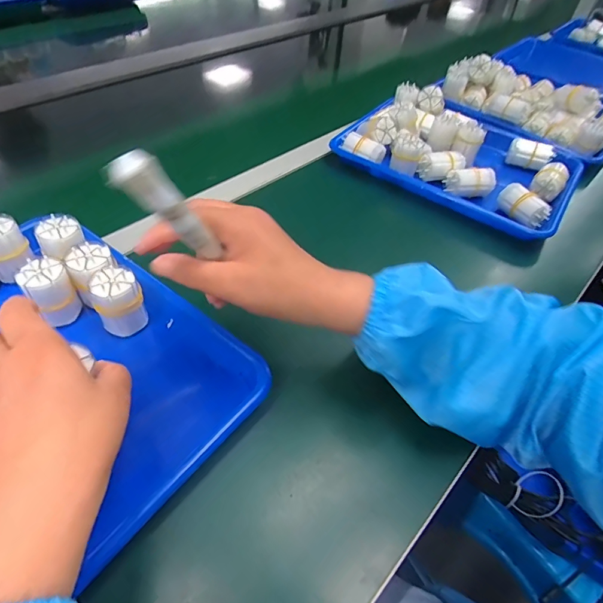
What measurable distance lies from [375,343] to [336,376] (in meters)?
0.092

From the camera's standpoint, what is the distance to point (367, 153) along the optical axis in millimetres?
592

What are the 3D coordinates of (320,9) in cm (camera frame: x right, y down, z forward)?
(9.2, -143.0, 200.7)

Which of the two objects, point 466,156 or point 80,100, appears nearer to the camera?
point 466,156

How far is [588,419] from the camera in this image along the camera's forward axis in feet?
0.910

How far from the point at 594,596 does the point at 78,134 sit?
8.059 ft

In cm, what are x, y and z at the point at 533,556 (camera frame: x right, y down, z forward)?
(32.7, 36.0, 57.8)

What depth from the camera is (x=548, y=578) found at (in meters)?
0.567

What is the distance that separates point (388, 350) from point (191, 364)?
19.4 centimetres

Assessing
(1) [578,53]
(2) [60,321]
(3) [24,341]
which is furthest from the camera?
(1) [578,53]

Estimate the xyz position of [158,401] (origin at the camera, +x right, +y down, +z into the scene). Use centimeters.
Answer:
(-13.4, 9.4, 38.4)

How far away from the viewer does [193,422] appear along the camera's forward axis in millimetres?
369

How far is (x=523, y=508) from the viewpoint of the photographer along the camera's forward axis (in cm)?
54.8

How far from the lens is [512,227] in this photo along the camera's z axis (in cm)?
52.5

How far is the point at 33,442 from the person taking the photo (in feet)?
0.661

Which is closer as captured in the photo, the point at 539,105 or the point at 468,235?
the point at 468,235

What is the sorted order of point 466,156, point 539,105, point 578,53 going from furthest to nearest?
point 578,53, point 539,105, point 466,156

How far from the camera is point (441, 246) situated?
1.914 ft

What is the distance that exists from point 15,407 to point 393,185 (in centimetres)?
51.5

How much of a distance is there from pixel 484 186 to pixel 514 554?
21.26 inches

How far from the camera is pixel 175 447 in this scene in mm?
360

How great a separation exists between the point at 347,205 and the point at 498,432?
420 millimetres

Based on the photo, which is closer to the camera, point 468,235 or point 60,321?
point 60,321
